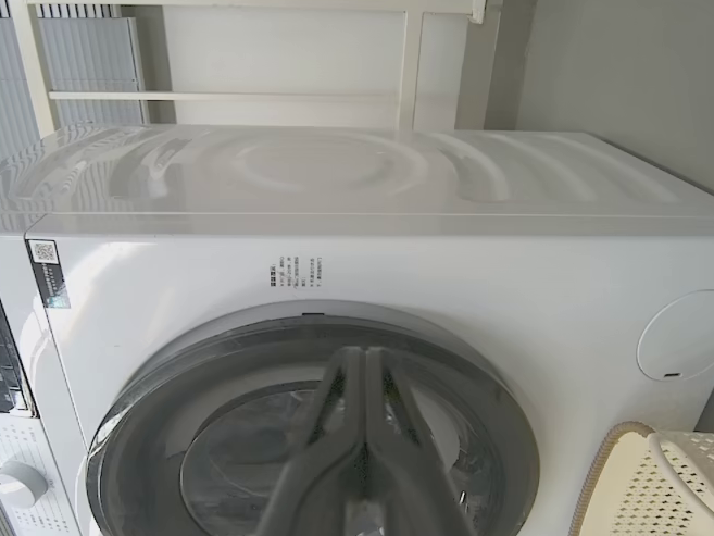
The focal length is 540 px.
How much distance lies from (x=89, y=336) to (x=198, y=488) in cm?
21.0

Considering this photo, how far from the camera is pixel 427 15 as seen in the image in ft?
3.35

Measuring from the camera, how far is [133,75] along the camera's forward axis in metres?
1.01

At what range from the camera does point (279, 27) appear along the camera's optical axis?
3.331ft

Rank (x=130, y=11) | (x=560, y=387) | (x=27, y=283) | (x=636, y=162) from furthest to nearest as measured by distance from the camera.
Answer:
(x=130, y=11) → (x=636, y=162) → (x=560, y=387) → (x=27, y=283)

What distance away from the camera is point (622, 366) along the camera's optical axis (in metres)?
0.52

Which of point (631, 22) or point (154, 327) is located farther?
point (631, 22)

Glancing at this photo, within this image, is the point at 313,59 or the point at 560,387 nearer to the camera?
the point at 560,387

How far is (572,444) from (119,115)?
3.203 feet

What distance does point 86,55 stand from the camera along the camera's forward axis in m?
0.99

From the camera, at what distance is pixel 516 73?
965 mm

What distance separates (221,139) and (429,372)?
1.305 ft

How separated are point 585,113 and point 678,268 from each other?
1.437 feet

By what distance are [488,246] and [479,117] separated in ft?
2.05

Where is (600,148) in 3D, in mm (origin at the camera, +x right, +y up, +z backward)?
(302, 149, -672)

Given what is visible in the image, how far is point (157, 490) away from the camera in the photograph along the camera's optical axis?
528mm

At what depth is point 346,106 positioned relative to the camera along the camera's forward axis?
1082 mm

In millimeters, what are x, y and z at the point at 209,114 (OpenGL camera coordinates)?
(-298, 308, -1069)

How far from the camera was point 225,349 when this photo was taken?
1.414 feet

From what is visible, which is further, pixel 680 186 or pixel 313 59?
pixel 313 59

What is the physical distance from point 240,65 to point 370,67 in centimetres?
25.3

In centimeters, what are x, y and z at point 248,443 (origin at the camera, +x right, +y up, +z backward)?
(-11.0, -17.6, -53.4)

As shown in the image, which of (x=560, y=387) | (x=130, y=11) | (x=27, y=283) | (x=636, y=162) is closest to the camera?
(x=27, y=283)
